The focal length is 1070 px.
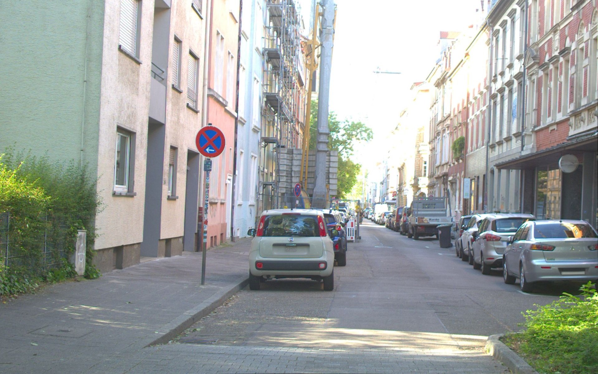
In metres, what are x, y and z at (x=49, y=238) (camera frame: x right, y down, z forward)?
(-3.69, 0.82, 15.88)

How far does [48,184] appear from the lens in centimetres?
1545

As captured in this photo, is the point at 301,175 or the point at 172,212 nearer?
the point at 172,212

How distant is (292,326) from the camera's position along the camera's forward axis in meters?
14.2

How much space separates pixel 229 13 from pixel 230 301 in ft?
60.3

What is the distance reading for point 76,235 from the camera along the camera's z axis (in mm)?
17623

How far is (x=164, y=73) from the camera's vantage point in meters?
25.9

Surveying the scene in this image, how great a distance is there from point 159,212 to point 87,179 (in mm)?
7043

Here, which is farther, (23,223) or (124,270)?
(124,270)

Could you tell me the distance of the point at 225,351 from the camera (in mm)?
11459

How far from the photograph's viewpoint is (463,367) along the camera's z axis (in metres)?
10.3

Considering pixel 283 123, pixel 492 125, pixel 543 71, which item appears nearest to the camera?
pixel 543 71

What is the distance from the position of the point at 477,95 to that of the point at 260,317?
5744cm

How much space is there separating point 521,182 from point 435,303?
108 feet

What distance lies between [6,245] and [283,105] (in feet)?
133

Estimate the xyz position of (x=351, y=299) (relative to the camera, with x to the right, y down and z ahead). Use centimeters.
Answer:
(95, 201, 1867)

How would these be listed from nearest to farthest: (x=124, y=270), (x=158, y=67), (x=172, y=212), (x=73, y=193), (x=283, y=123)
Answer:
(x=73, y=193), (x=124, y=270), (x=158, y=67), (x=172, y=212), (x=283, y=123)

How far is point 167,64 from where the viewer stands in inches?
1022

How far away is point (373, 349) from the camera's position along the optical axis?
1213 cm

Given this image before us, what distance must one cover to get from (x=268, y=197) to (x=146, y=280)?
29.3 meters

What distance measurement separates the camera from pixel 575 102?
38.3 m

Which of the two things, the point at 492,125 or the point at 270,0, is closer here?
the point at 270,0

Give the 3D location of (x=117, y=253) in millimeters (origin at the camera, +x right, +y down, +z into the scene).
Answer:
(-3414, 1320, 20262)
